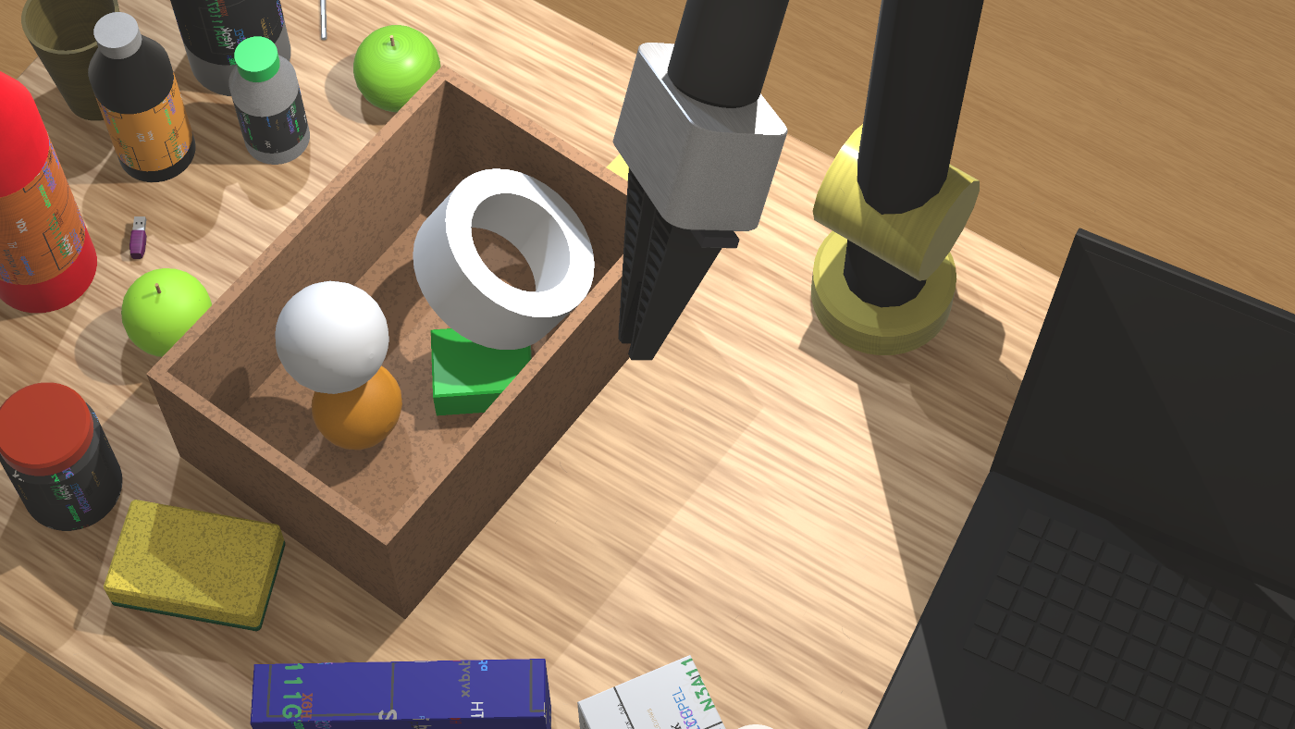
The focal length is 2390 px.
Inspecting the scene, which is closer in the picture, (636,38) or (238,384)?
(238,384)

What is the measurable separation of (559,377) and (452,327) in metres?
0.089

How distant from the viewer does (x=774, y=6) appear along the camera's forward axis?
112.7 centimetres

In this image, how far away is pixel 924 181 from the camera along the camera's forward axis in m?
1.507

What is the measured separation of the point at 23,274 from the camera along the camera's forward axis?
5.373ft

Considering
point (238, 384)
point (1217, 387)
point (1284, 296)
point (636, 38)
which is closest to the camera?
point (1217, 387)

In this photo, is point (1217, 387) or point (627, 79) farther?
point (627, 79)

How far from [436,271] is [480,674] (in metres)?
0.285

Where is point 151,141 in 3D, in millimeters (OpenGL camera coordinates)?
(-351, 158, -1691)

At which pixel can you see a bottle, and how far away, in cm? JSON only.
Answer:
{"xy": [268, 103], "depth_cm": 167.8}

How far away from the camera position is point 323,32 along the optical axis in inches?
70.62

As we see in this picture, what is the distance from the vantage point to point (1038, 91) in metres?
2.777

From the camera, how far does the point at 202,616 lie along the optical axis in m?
1.564

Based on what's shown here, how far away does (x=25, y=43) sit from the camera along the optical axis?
9.254 ft

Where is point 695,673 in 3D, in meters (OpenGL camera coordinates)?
(0.028, -0.184, -1.422)

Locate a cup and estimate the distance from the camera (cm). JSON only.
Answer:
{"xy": [63, 36], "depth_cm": 174.1}

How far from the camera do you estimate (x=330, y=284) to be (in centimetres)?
154.8

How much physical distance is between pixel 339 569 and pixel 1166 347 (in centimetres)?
55.7

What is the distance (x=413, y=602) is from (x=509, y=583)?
6.6 centimetres
